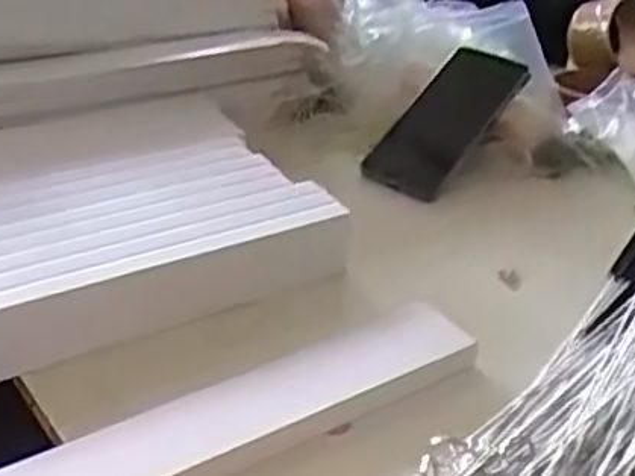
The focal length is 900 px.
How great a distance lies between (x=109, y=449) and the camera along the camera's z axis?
0.464 metres

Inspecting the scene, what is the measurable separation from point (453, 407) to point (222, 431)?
0.150m

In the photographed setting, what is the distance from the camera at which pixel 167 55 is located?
741mm

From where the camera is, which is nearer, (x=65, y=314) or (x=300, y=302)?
(x=65, y=314)

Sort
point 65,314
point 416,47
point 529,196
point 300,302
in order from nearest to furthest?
point 65,314
point 300,302
point 529,196
point 416,47

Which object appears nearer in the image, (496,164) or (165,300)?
(165,300)

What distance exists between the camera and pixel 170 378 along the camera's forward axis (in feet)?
1.922

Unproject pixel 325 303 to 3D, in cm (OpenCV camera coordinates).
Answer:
(0.5, 4.6, 62.5)

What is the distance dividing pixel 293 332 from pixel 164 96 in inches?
10.00

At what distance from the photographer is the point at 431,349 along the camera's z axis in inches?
21.17

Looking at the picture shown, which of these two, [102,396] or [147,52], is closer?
[102,396]

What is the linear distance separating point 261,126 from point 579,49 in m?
0.304

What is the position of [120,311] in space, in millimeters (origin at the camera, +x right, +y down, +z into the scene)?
(-121, 45, 550)

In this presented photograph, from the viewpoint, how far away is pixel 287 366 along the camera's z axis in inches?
20.62

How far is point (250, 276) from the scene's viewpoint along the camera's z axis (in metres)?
0.587

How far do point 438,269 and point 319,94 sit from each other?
0.240 m

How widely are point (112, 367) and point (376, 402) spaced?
168 mm

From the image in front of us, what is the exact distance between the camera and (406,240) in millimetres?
659

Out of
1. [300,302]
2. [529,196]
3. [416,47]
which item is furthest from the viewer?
[416,47]

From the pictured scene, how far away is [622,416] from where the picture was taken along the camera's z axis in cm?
42.7

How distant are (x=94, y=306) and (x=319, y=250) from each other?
0.156 meters

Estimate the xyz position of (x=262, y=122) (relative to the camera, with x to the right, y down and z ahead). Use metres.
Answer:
(-0.050, -0.106, 0.822)

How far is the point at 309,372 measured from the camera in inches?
20.36
